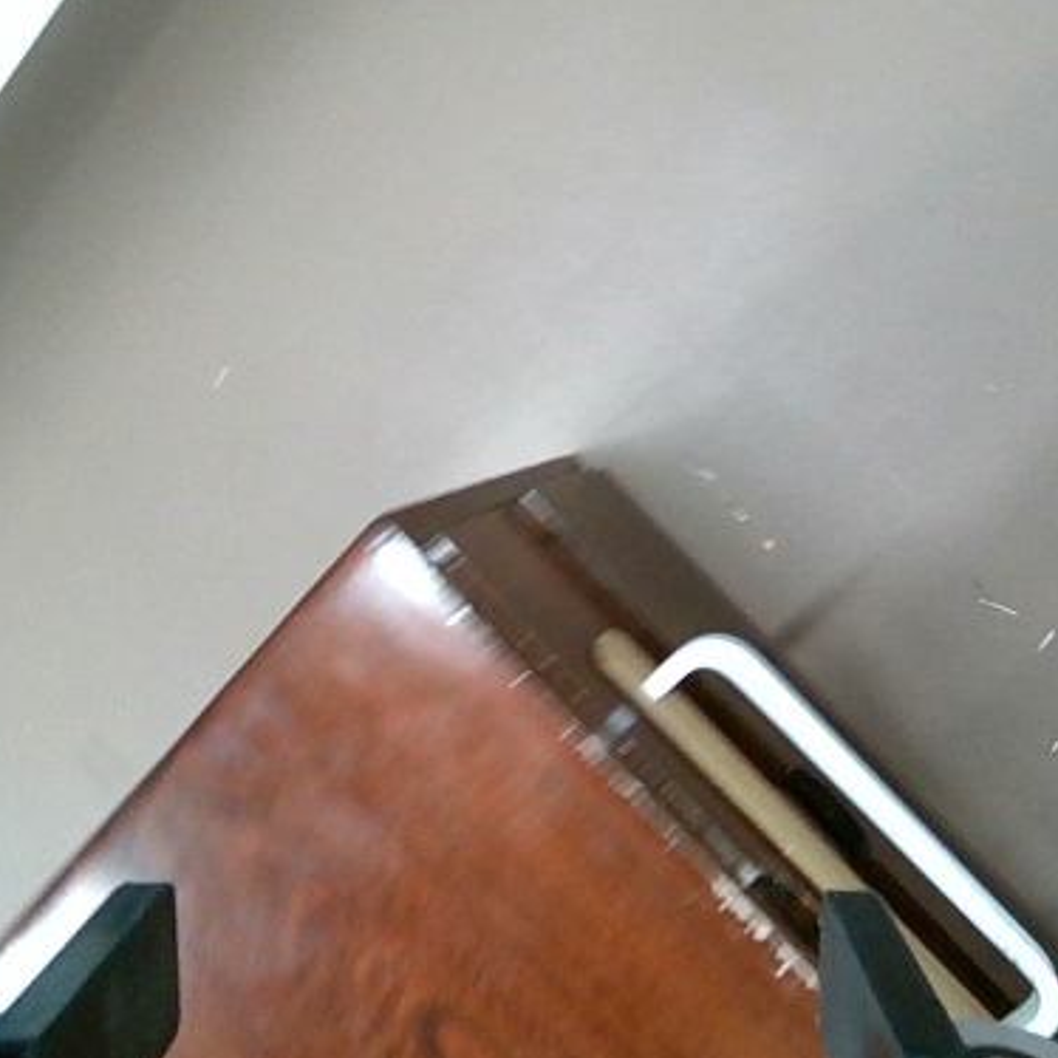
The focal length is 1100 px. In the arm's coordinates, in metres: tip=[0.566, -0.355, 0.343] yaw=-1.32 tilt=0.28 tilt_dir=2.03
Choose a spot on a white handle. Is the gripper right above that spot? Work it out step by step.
White handle: pixel (722, 657)
Spot straight below the gripper: (756, 527)
Error right in the image ≈ 0.006 m (measured parallel to the ground, though from here the point appears left of the landing spot)
Error up in the image ≈ -0.015 m
Image right, in the arm's axes = (cos(yaw), sin(yaw)) = (cos(-1.32), sin(-1.32)) = (0.248, -0.969)
Image up, in the arm's axes = (-sin(yaw), cos(yaw)) = (0.969, 0.248)
Move = error right × image right + error up × image up = 0.006 × (0.248, -0.969) + (-0.015) × (0.969, 0.248) = (-0.013, -0.010) m
New position = tip + move = (0.566, -0.355) + (-0.013, -0.010) = (0.553, -0.365) m
Distance to move = √((-0.013)² + (-0.010)²) = 0.016 m
Lined up (within 0.02 m)? 0.016 < 0.02, so yes
